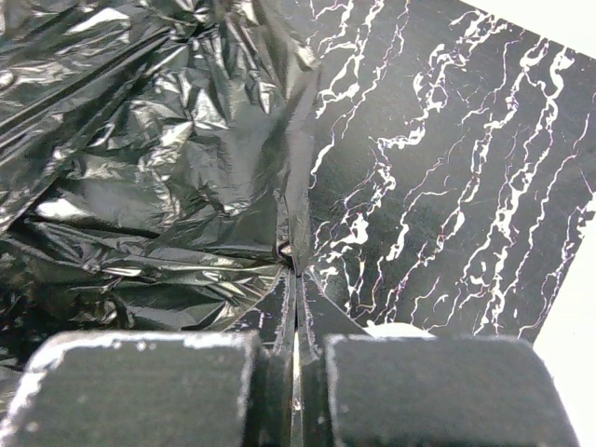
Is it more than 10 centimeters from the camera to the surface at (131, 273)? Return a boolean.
true
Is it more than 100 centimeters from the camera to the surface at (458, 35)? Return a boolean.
false
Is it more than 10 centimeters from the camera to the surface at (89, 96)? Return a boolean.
true
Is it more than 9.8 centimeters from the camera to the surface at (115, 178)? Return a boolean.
true
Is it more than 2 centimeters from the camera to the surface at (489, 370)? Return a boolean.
true
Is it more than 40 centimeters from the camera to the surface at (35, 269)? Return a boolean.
false
